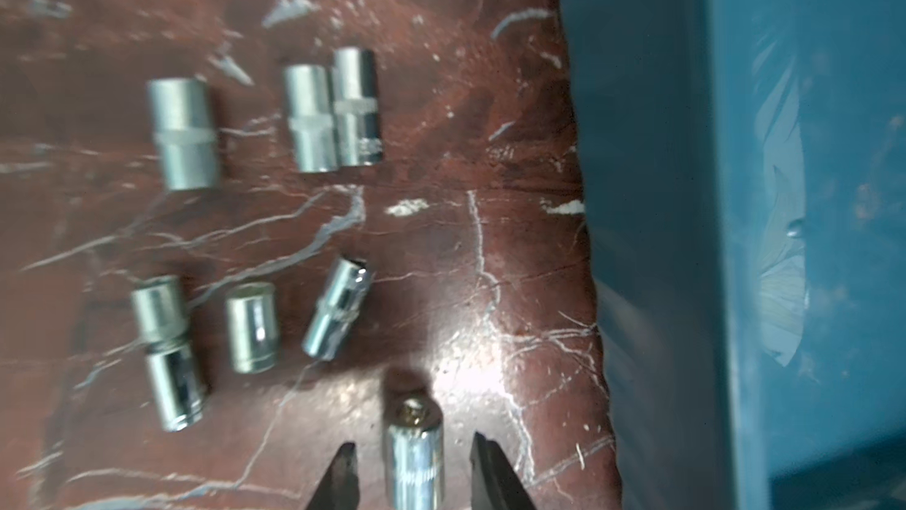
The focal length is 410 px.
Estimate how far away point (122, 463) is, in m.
0.118
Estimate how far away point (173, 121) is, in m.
0.094
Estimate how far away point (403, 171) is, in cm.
11.5
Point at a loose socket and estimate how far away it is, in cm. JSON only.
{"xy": [411, 476], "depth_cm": 11.8}
